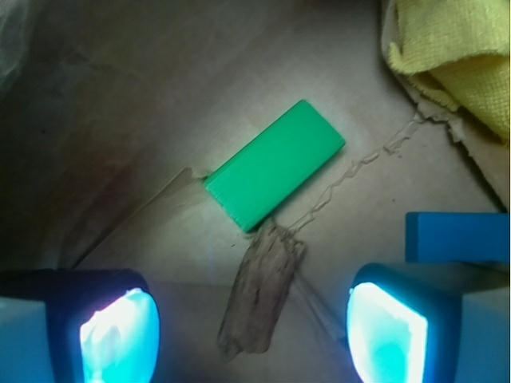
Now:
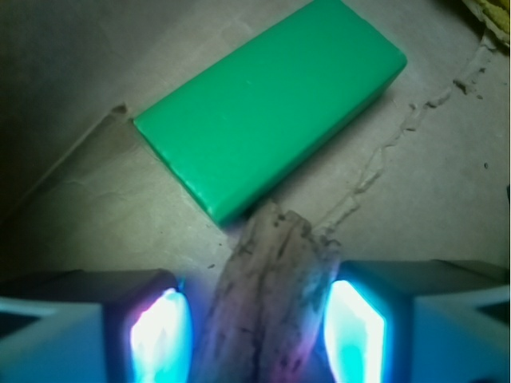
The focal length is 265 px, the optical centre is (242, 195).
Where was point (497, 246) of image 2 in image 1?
[392, 247]
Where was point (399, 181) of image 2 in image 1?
[338, 206]
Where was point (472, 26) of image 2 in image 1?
[411, 103]
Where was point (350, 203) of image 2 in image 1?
[308, 217]
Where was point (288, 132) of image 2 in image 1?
[276, 186]
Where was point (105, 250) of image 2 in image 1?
[180, 234]
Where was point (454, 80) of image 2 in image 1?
[383, 146]
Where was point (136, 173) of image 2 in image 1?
[196, 194]
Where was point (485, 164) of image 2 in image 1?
[393, 199]
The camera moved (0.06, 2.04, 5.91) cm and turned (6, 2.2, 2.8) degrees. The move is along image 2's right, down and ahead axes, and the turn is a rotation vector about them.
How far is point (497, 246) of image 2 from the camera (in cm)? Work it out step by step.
Match in image 1: (392, 247)
Lens distortion: too large to triangulate
Depth ≈ 6.3 cm
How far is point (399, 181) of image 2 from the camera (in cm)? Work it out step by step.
Match in image 1: (338, 206)
Lens distortion: small
With the camera's turn undone = (338, 206) rotated by (-6, -2.2, -2.8) degrees = (329, 229)
Shift in x = 329 - 399 = -70 px
Pixels from centre = 329 - 242 = 87 px
Depth = (focal length · move right - pixels from centre · move ahead) / shift = (265 · 0.06 - 87 · 5.91) / (-70) = (15.9 - 514.17) / (-70) = -498.27 / (-70) = 7.1 cm
